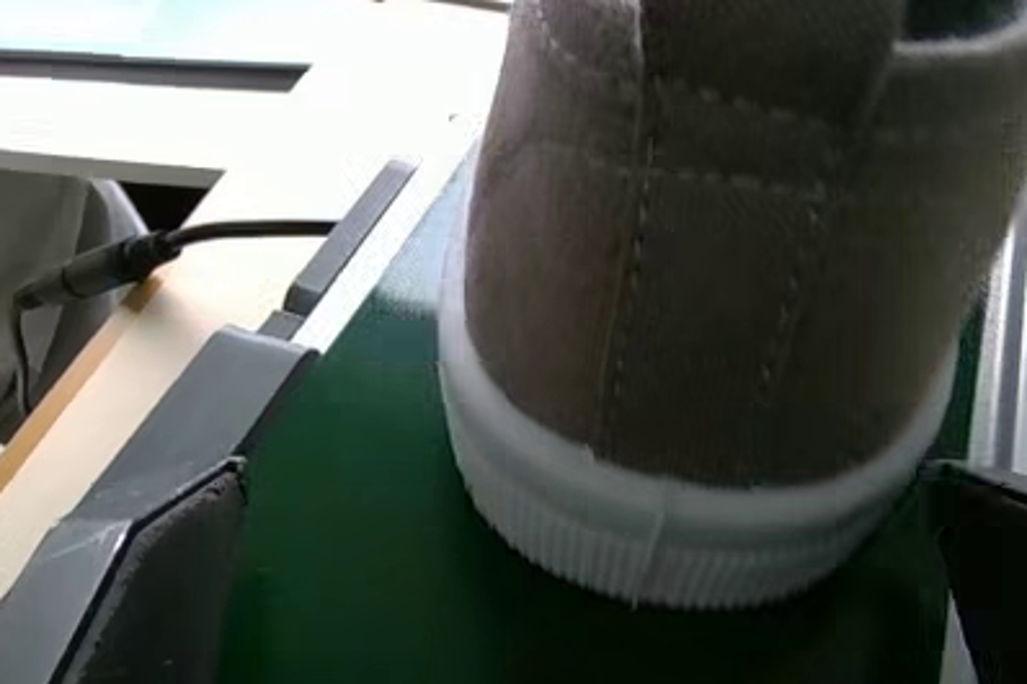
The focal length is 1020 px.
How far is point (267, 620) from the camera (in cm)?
10.8
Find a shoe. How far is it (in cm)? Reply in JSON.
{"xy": [790, 42], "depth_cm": 6.4}
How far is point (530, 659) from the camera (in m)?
0.105
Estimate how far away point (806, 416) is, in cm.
8.7
